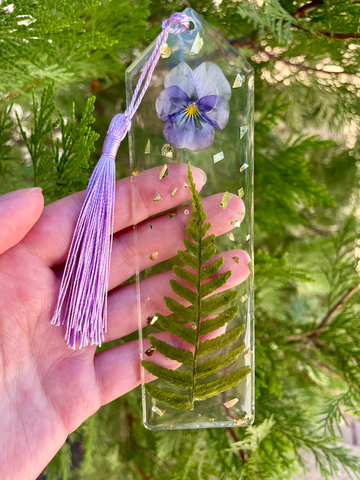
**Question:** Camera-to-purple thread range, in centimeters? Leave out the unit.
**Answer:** 21.8

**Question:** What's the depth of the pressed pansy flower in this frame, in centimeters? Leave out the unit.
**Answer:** 21.9

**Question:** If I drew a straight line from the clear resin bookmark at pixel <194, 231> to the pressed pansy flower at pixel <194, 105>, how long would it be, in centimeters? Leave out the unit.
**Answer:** 4.4

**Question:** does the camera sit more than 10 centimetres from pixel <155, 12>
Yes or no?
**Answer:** Yes

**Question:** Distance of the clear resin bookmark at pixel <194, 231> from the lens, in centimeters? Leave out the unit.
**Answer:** 21.5

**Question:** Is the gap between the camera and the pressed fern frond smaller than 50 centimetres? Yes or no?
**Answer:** Yes

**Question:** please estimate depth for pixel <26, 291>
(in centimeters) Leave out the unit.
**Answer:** 22.0

